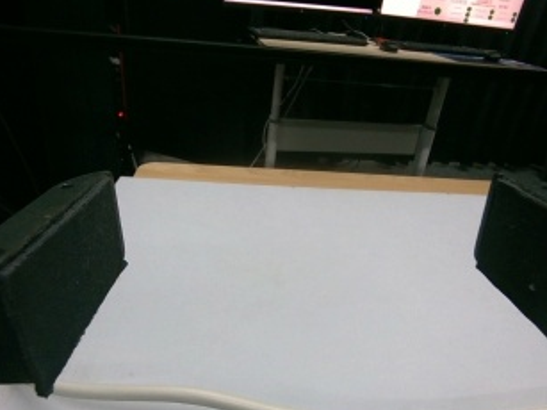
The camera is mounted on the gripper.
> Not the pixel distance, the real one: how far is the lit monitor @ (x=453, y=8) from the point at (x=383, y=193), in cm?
It's about 149.4 centimeters.
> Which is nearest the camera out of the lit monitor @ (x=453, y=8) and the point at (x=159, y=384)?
It looks like the point at (x=159, y=384) is nearer.
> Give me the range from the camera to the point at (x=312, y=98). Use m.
It's roughly 2.186 meters from the lens.
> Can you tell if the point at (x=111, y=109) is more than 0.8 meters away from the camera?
yep
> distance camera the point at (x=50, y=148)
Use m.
I'd estimate 1.388 meters.
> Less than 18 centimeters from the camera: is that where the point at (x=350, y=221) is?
nope
